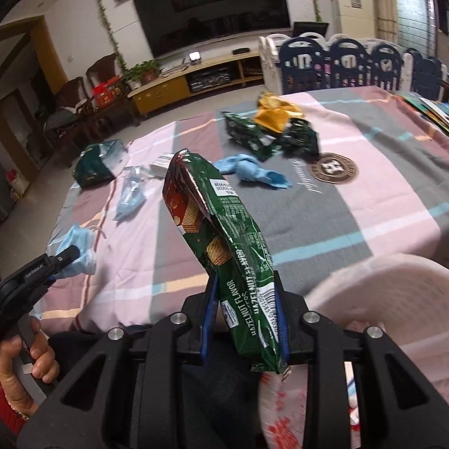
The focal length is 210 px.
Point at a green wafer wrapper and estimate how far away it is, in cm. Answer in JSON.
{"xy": [219, 231], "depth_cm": 9.8}
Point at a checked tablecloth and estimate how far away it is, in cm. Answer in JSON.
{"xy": [387, 193], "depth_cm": 26.8}
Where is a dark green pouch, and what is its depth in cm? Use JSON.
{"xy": [98, 164], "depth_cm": 41.1}
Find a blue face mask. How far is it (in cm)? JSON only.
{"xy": [79, 235], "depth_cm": 22.9}
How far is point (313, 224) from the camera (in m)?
0.264
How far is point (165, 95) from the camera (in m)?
1.857
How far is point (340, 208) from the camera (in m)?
0.271
